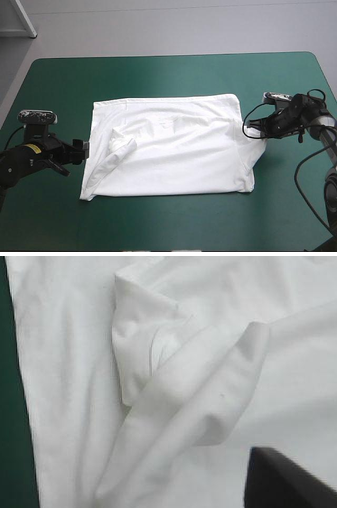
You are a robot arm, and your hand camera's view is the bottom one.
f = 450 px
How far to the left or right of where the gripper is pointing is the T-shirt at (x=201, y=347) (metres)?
0.067 m right
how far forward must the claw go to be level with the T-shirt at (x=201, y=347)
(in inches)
approx. 7.9 in
